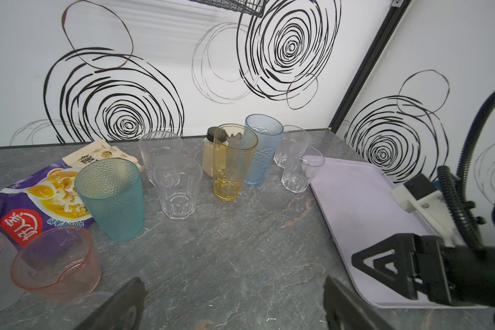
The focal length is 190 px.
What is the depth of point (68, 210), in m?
0.339
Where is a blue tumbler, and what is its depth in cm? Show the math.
Pixel: (266, 126)
Edge pixels: (263, 178), (264, 115)
Apparent size = sqrt((264 - 263)^2 + (178 - 115)^2) = 63 px
Physical size ≈ 13.9 cm
Depth = focal length * physical size / apparent size = 190 * 13.9 / 63 = 41.9 cm
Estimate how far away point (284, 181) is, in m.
0.496
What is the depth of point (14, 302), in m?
0.250
